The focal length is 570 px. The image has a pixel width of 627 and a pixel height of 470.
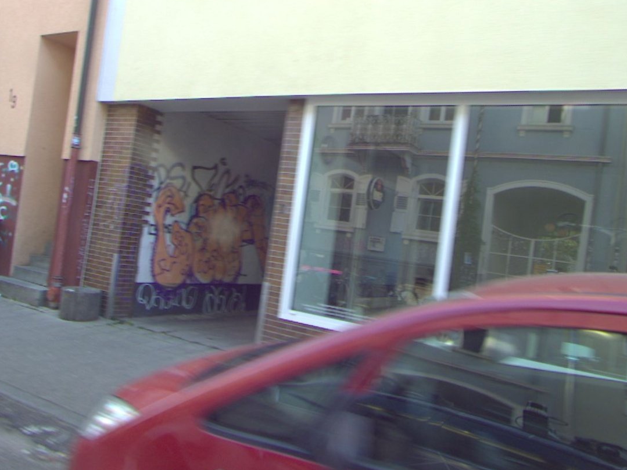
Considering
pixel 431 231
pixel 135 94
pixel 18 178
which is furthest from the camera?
pixel 431 231

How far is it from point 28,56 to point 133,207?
10.0 ft

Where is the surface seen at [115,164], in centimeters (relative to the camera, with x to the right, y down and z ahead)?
(-268, -91, 764)

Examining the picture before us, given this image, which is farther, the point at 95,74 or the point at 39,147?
the point at 39,147

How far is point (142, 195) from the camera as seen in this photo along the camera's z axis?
7725 mm

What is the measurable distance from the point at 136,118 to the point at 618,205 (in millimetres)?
7811

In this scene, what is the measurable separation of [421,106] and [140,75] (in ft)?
12.4

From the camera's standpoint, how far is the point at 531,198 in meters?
10.4

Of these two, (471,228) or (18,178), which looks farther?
(471,228)

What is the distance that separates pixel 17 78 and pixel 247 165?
3.78 metres

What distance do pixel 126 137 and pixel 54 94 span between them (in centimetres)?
211

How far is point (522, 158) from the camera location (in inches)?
374

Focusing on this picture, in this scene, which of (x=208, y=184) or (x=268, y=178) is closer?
(x=208, y=184)

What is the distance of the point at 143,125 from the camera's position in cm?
763

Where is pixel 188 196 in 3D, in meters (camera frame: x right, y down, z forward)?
(-1.88, -0.56, 8.52)

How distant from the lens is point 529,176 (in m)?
10.5

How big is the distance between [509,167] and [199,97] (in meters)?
6.03

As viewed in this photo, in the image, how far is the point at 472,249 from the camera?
35.6 ft

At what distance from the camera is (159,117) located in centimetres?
788

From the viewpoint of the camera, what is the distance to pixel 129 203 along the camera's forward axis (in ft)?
24.9

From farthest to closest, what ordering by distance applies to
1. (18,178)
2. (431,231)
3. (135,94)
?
(431,231) → (18,178) → (135,94)

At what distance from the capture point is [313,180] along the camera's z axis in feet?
21.0

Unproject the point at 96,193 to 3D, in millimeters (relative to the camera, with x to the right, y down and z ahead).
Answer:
(-2990, -552, 7781)
